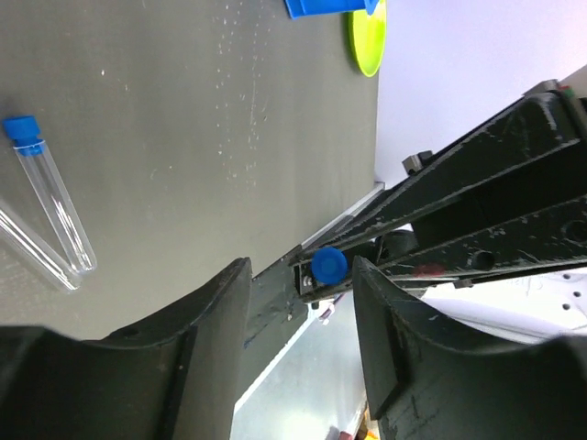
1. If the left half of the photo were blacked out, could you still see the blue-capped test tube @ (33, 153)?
No
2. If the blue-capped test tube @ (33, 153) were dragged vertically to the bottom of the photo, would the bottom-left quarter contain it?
Yes
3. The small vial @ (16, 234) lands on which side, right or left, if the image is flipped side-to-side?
Right
